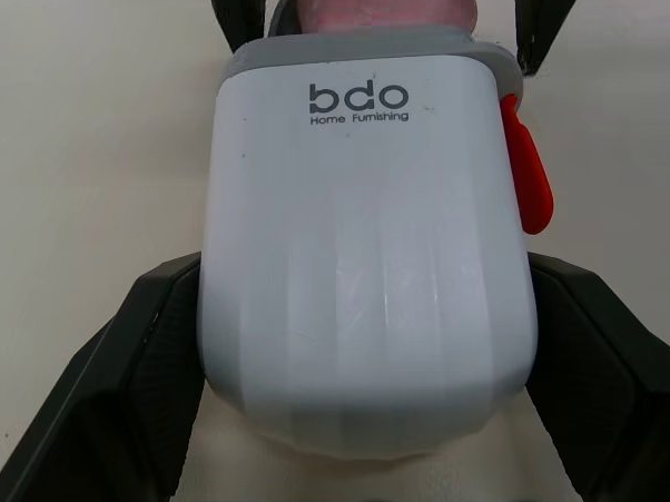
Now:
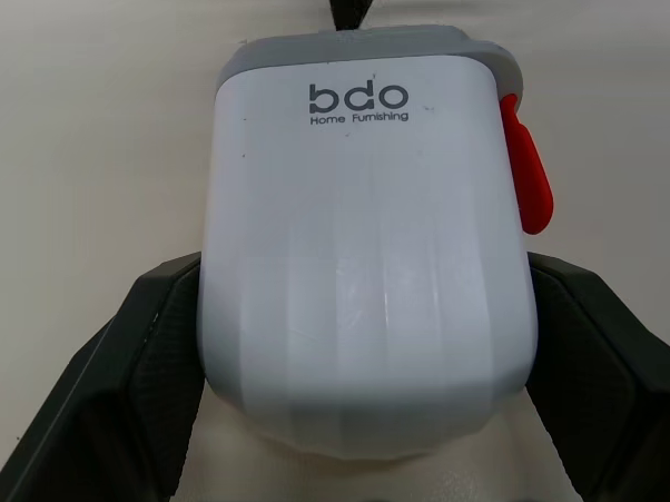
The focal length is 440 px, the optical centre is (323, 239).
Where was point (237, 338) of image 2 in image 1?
moved
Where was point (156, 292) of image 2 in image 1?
on the gripper
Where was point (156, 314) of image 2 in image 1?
on the gripper
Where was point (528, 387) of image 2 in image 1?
on the gripper
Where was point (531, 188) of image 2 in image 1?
on the gripper
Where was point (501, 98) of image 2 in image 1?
on the gripper
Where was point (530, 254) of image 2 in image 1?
on the gripper
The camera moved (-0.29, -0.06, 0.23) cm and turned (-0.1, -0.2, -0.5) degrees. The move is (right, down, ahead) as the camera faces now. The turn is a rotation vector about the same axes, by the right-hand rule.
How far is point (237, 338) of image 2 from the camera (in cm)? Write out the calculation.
Match in image 1: it moved, so can't triangulate
Estimated depth: about 6.9 cm
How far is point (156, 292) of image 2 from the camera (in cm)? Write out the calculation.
Match in image 1: it moves with the camera, so can't triangulate
Estimated depth: about 7.5 cm
